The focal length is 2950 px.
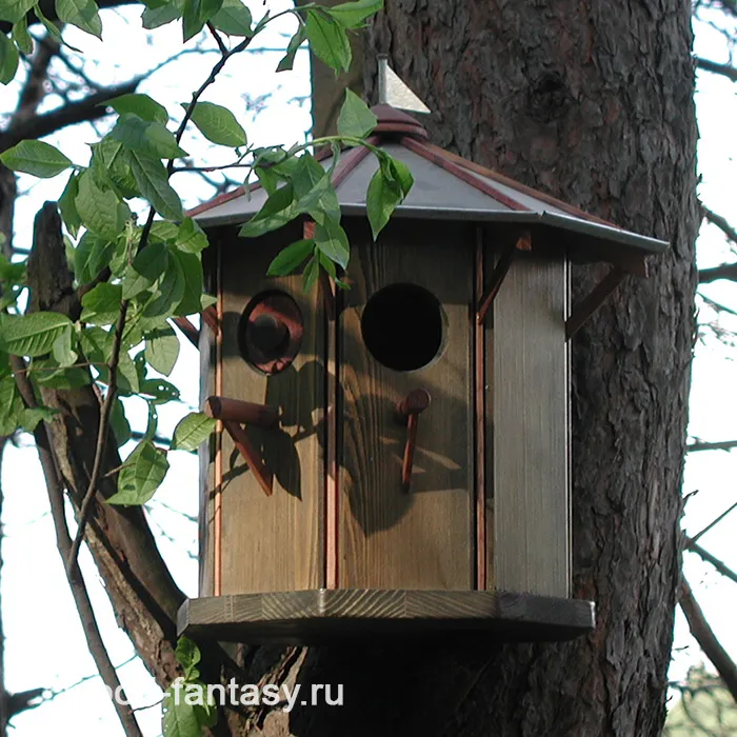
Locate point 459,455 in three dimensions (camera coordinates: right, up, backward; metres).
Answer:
(0.14, -0.13, -4.55)

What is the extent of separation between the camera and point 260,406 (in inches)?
181

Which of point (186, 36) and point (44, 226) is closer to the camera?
point (186, 36)

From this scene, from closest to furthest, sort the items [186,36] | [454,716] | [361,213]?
[186,36] < [361,213] < [454,716]

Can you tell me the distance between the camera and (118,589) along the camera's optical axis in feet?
16.6

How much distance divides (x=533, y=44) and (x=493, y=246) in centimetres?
130

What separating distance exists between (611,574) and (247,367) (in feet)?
3.38

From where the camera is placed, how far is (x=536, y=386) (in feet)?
15.8

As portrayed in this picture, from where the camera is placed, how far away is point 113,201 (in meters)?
3.73

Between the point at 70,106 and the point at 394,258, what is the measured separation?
4760 millimetres

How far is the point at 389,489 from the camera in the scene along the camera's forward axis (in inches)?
177

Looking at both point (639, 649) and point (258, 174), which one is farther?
point (639, 649)

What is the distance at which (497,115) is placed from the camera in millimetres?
5871

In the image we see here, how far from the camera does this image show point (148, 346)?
4590mm

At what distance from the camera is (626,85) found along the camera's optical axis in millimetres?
5949

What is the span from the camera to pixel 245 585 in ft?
15.2

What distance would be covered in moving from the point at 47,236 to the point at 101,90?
17.6 feet

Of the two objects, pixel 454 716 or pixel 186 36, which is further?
pixel 454 716

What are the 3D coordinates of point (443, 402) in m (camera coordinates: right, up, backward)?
(0.12, -0.05, -4.57)

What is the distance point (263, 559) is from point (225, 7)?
1.22m

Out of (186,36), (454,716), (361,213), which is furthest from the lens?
(454,716)

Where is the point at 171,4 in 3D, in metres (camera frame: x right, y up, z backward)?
(-0.24, 0.44, -3.55)

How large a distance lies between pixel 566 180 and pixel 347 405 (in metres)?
1.39
